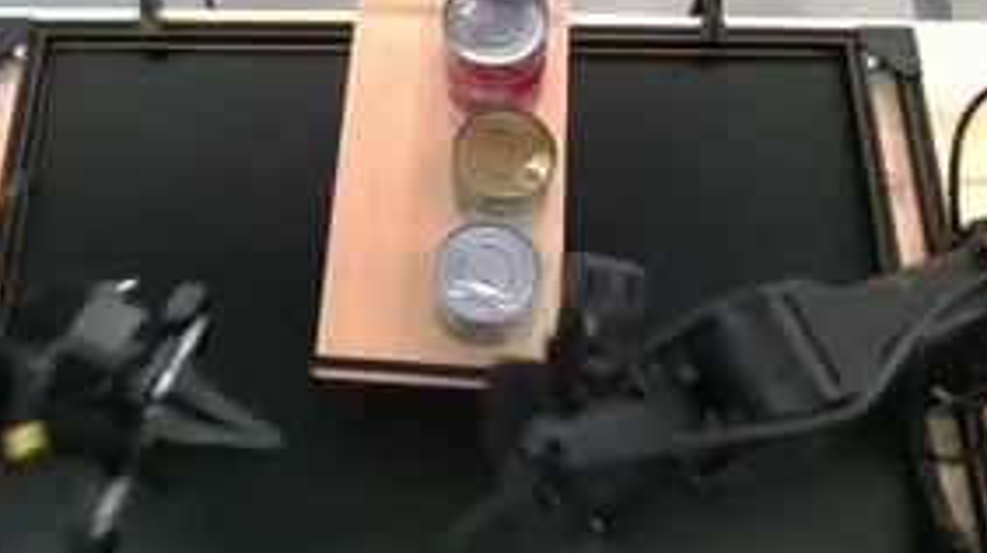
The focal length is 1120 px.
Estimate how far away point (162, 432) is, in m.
0.62
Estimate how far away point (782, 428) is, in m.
0.52
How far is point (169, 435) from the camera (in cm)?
62.4
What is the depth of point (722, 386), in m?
0.53
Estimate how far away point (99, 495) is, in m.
0.58
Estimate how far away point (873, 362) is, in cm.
53.1
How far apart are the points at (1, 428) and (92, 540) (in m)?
0.11
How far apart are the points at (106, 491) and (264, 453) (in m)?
0.10
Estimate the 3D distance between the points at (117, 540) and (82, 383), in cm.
9.4
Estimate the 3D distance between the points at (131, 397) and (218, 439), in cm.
7.0
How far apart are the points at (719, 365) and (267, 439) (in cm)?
26.3
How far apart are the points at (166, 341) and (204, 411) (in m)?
0.06
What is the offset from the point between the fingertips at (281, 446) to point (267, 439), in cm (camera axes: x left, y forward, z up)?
0.7, -0.5, 0.5
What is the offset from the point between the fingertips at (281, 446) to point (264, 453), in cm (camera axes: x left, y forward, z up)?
1.0, -0.3, -0.3
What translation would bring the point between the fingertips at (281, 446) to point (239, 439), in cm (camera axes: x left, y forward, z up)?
2.3, -0.9, 0.6
